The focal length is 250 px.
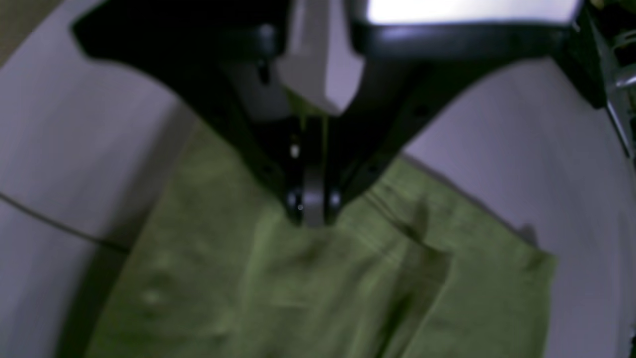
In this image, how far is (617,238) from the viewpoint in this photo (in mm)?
264

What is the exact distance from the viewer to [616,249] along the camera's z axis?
10.08 inches
